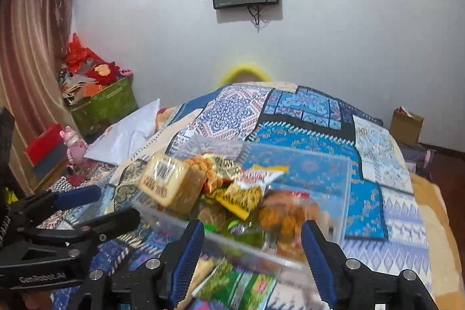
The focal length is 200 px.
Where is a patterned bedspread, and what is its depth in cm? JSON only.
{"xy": [389, 220], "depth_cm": 24.3}
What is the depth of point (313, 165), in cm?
27.5
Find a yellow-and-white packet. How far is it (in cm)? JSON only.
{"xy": [257, 180], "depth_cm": 23.2}
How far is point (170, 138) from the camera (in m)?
0.438
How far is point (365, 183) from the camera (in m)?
0.300
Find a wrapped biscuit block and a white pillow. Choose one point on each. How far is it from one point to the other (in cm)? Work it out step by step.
Wrapped biscuit block: pixel (173, 180), depth ≈ 21.2 cm
White pillow: pixel (125, 136), depth ≈ 78.2 cm
Difference across the image ≈ 51.5 cm
Depth difference = 78.2 - 21.2 = 57.0 cm
Distance = √(difference across the image² + depth difference²) = √(51.5² + 57.0²) = 76.8 cm
